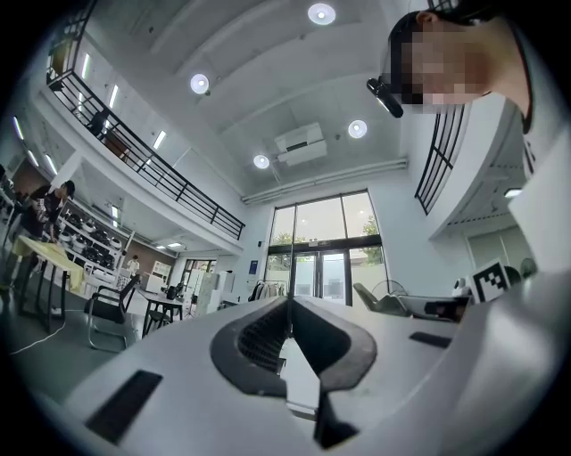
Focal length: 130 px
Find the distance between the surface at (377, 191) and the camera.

about 11.5 ft

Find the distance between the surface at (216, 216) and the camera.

about 13.4 ft

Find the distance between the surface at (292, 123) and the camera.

about 11.8 ft

